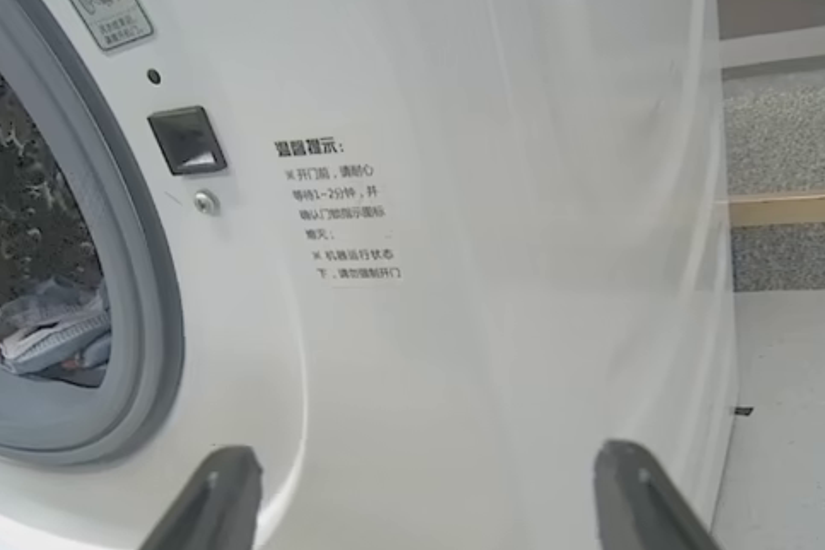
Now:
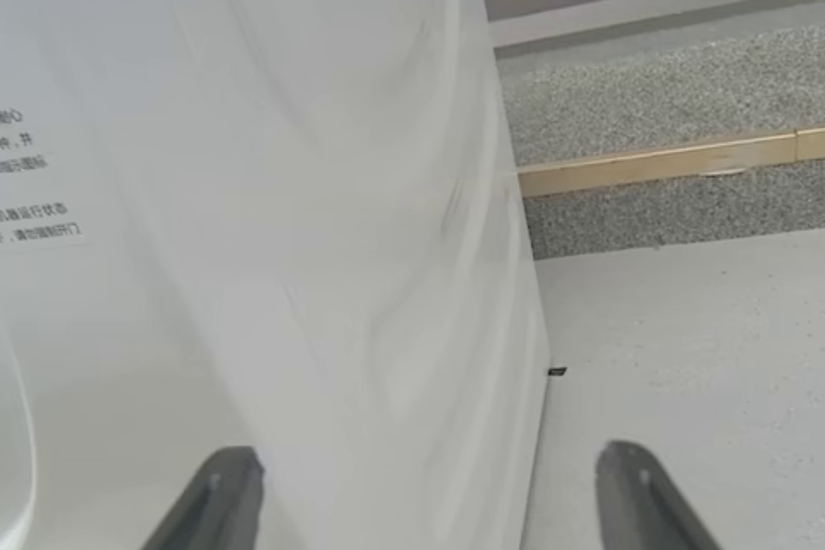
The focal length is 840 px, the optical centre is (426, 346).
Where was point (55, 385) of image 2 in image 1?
[339, 404]
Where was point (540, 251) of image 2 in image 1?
[736, 287]
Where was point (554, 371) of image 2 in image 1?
[740, 410]
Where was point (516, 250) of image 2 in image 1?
[721, 287]
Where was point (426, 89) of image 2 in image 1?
[668, 130]
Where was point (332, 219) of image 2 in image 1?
[591, 263]
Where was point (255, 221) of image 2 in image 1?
[538, 267]
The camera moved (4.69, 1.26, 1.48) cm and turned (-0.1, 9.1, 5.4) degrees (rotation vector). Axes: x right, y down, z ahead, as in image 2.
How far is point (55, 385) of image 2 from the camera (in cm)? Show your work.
In image 1: (339, 404)
Lens distortion: small
Corrected for the turn = (339, 404) rotated by (0.1, -9.1, -5.4) degrees = (207, 419)
Disparity in x = 207 - 55 = 152 px
Pixels from centre = 207 - 426 = -219 px
Depth = (focal length × move right - pixels from centre × move ahead) / disparity = (840 × 4.69 - (-219) × 1.48) / 152 = (3939.6 - (-324.12)) / 152 = 4263.72 / 152 = 28.1 cm
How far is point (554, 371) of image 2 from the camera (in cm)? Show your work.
In image 1: (740, 410)
Lens distortion: small
Corrected for the turn = (740, 410) rotated by (0.1, -9.1, -5.4) degrees = (600, 383)
Disparity in x = 600 - 554 = 46 px
Pixels from centre = 600 - 426 = 174 px
Depth = (focal length × move right - pixels from centre × move ahead) / disparity = (840 × 4.69 - 174 × 1.48) / 46 = (3939.6 - 257.52) / 46 = 3682.08 / 46 = 80.0 cm
